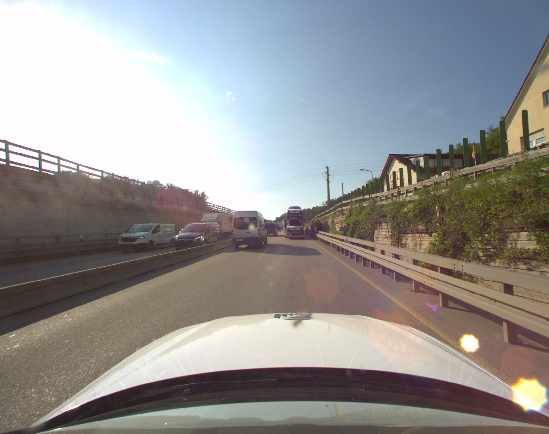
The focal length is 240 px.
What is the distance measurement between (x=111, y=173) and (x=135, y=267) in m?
17.0

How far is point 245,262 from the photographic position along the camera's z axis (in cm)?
997

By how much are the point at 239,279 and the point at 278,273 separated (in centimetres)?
130

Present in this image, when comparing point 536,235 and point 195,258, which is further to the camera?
point 195,258

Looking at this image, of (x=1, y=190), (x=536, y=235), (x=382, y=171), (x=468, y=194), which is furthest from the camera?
(x=382, y=171)

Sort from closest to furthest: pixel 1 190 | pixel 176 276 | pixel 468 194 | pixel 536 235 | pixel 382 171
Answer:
1. pixel 536 235
2. pixel 468 194
3. pixel 176 276
4. pixel 1 190
5. pixel 382 171

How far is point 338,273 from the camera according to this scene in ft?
24.1

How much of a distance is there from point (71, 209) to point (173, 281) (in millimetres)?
16973

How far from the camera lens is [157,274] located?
794 centimetres

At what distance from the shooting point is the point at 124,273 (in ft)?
24.3

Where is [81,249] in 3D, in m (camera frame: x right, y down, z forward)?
(-11.30, 1.92, 14.81)

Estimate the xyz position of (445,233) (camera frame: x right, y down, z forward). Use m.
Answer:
(4.72, 0.43, 6.22)

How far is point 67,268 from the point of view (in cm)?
977

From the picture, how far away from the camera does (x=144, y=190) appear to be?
25.5 meters

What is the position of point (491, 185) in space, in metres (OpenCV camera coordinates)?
(4.63, -0.66, 4.76)

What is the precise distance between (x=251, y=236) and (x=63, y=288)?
33.8 feet

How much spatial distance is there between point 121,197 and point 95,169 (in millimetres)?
3363

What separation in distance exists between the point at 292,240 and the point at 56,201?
60.9 feet

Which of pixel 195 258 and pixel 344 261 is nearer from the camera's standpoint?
pixel 344 261

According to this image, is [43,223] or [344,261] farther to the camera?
[43,223]

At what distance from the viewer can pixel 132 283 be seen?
22.6 feet

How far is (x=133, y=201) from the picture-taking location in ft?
78.5

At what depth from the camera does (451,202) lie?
616 cm
